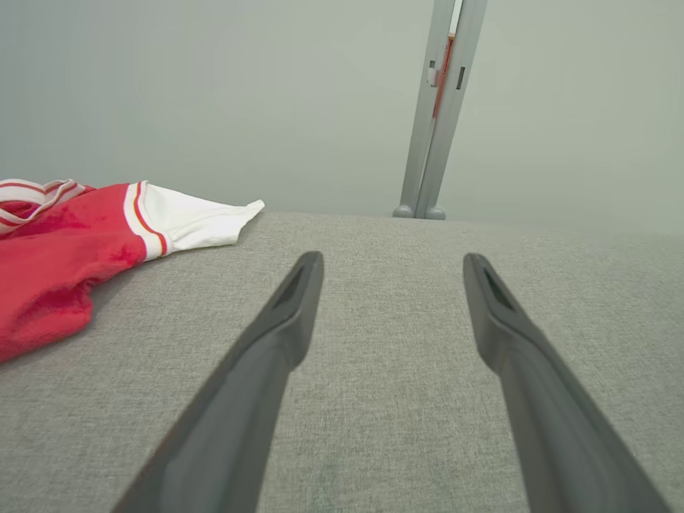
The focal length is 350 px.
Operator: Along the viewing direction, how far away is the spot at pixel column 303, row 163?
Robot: 63.2 cm
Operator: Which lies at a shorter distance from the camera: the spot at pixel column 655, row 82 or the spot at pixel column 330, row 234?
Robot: The spot at pixel column 330, row 234
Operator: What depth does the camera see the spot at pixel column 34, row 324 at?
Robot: 19.6 cm
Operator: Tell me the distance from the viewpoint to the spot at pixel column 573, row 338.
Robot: 22.7 cm
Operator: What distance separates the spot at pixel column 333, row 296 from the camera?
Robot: 25.0 cm
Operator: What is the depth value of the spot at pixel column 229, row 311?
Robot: 23.4 cm
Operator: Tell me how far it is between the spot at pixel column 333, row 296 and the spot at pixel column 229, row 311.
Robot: 6.9 cm
